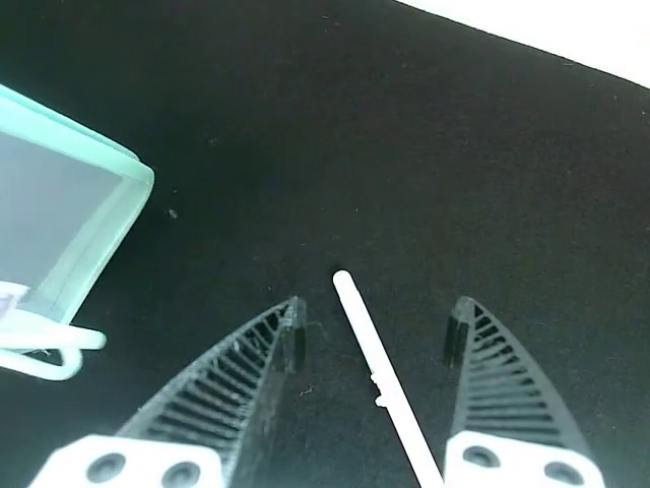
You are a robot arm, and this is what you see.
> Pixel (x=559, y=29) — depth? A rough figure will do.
about 13 in
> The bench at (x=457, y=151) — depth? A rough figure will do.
about 13 in
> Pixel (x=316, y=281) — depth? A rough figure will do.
about 12 in
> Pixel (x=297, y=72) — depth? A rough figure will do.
about 13 in
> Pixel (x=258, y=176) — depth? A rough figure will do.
about 12 in
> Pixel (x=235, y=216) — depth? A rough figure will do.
about 12 in
